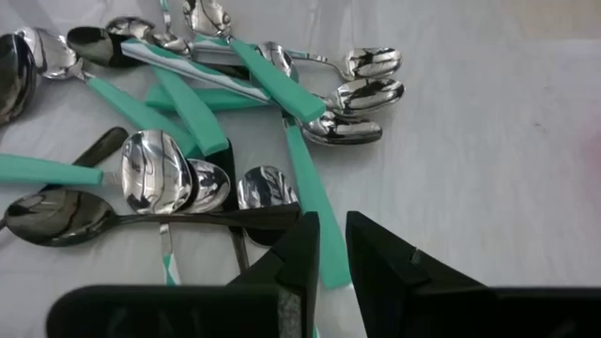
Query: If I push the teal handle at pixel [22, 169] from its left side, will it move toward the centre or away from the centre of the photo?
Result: toward the centre
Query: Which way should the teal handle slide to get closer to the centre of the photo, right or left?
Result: right
